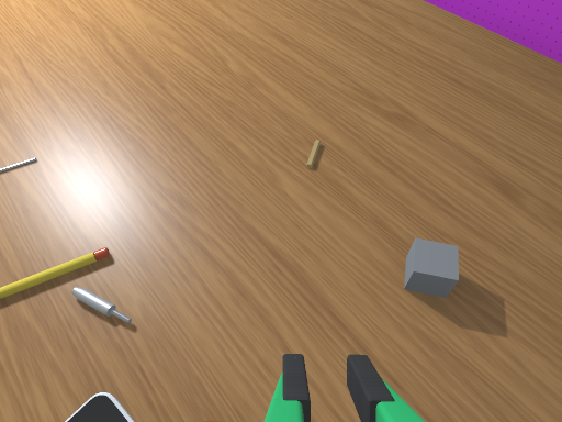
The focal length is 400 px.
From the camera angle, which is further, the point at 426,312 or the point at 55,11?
the point at 55,11

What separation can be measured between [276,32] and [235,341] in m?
0.415

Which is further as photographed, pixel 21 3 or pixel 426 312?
pixel 21 3

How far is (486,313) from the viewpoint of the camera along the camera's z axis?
0.979 feet

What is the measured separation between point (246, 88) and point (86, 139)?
0.183 m

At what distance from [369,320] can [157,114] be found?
310mm

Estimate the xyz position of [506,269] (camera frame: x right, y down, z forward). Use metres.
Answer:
(0.181, 0.047, 0.320)

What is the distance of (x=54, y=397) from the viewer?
269mm

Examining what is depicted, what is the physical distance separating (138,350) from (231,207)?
14.0 centimetres

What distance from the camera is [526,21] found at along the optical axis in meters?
0.488

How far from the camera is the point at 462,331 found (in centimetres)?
29.1

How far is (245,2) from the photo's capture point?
0.583m

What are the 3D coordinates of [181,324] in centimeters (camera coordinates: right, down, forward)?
(-7.4, 8.5, 29.7)

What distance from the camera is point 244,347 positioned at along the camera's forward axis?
28.6 cm

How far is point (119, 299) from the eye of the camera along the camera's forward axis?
0.310 meters

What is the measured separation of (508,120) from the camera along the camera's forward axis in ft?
1.390

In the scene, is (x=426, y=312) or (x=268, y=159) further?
(x=268, y=159)
